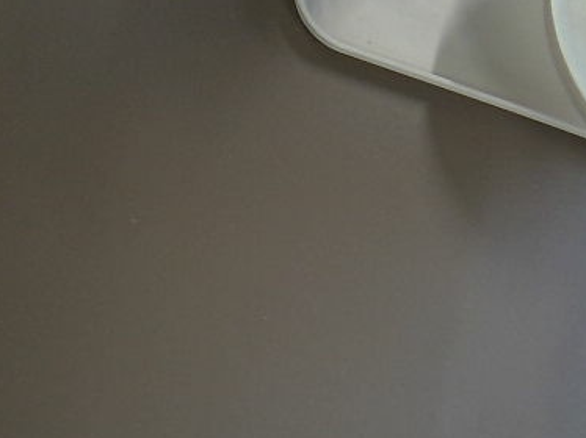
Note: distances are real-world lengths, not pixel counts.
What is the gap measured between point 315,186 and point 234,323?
8.6cm

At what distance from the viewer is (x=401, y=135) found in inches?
16.36

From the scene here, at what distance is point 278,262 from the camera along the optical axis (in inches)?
15.06

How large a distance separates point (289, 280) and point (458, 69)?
0.534ft

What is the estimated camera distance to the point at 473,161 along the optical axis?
0.428 meters

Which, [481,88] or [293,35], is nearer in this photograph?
[293,35]

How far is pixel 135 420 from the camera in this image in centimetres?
34.7

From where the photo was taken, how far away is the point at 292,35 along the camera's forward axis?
1.330 ft

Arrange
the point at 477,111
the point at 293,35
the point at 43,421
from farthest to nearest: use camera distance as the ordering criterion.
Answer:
the point at 477,111 > the point at 293,35 > the point at 43,421

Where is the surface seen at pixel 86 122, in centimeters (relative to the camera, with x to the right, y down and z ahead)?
(-10.2, -4.7, 36.4)

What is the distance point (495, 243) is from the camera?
1.392 ft

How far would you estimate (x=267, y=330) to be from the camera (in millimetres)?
375

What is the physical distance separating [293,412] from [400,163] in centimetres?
15.0

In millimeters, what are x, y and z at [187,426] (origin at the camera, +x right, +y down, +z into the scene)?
(-52, 102, 354)

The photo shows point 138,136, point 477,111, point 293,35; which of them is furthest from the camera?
point 477,111

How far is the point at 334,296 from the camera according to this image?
1.276 ft

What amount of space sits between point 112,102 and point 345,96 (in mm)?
126

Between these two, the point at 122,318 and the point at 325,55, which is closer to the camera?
the point at 122,318

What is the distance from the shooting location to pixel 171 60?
0.382 m

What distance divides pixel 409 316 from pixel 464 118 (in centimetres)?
12.2

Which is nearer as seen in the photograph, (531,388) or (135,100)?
(135,100)

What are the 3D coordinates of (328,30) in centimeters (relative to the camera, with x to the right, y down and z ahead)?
(1.9, -10.4, 41.0)

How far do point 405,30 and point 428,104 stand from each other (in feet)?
0.144
